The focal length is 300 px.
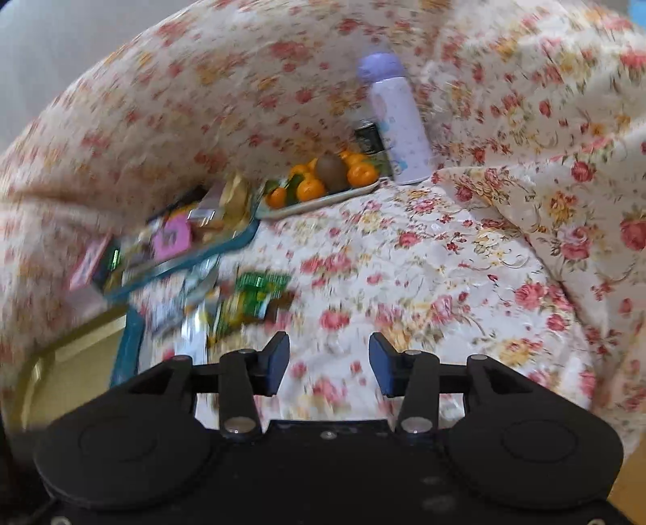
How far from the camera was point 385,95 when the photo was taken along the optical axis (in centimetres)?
35.6

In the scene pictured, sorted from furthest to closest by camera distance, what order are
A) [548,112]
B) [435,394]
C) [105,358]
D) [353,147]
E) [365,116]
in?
[353,147], [365,116], [105,358], [548,112], [435,394]

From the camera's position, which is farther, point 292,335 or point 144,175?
point 144,175

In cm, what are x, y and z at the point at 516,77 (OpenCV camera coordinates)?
(16.9, -17.0, 19.5)

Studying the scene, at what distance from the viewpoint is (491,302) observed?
0.694 ft

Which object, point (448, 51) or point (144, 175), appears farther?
point (144, 175)

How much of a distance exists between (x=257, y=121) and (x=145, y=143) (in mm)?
207

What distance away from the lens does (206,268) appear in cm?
31.6

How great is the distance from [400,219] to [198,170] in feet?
1.255

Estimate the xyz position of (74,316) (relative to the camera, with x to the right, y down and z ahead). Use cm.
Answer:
(-50.3, 10.0, 42.4)

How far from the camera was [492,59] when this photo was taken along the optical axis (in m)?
0.218

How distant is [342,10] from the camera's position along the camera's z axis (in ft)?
1.062

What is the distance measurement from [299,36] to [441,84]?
8.62 inches

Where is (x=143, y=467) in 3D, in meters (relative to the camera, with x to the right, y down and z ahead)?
(-0.033, 0.036, 0.037)

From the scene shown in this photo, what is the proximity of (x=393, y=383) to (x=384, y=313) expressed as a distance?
15.8 centimetres

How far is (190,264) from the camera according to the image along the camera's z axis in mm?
397

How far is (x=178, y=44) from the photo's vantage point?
1.094 feet

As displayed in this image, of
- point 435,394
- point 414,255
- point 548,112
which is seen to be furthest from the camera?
point 414,255

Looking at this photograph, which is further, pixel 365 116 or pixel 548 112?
pixel 365 116

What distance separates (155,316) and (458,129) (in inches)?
17.71

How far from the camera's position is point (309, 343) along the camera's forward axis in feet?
0.807

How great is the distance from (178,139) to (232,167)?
0.116 m

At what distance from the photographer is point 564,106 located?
0.499ft
